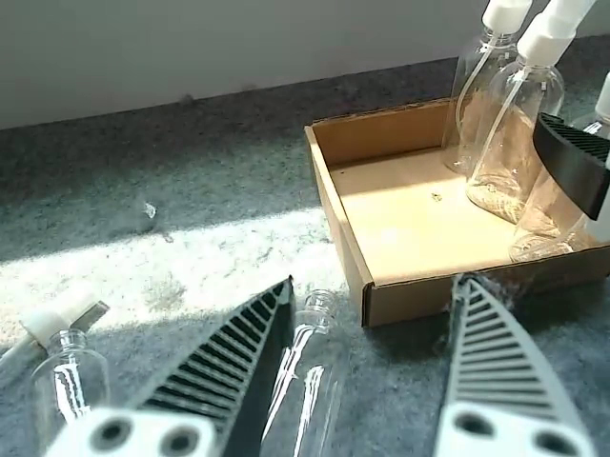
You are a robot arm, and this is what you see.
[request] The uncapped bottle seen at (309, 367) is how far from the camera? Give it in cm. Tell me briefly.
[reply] Its depth is about 23.2 cm.
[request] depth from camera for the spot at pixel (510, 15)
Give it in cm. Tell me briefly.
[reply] The camera is 24.9 cm from the spot at pixel (510, 15).
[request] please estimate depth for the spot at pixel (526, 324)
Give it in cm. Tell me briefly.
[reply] Around 23.9 cm.
